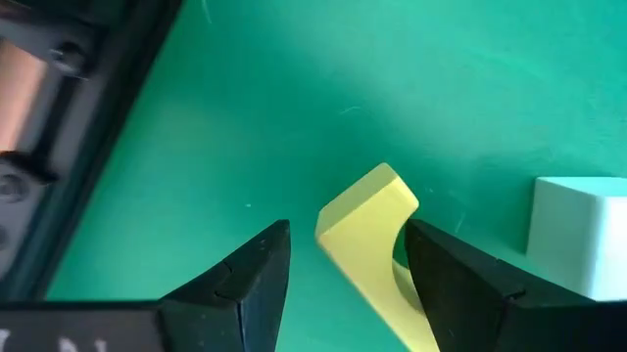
Numbering them 1 and 2 from the right in this photo, which gets number 1, the mint block @ [578, 230] or the yellow block @ [364, 236]?

the mint block

Suppose a straight sweep across the picture passes the mint block @ [578, 230] and then the yellow block @ [364, 236]. Does it end on the right or left side?

left

